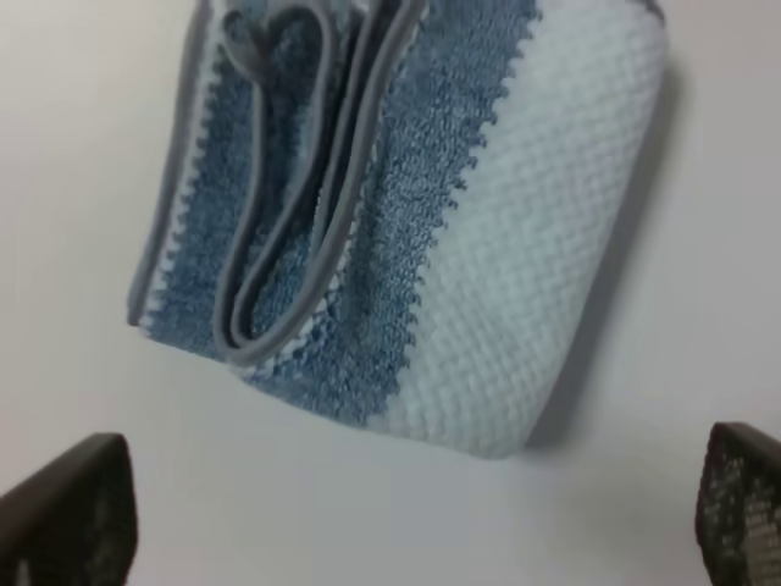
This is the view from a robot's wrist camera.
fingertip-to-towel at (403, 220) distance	17 centimeters
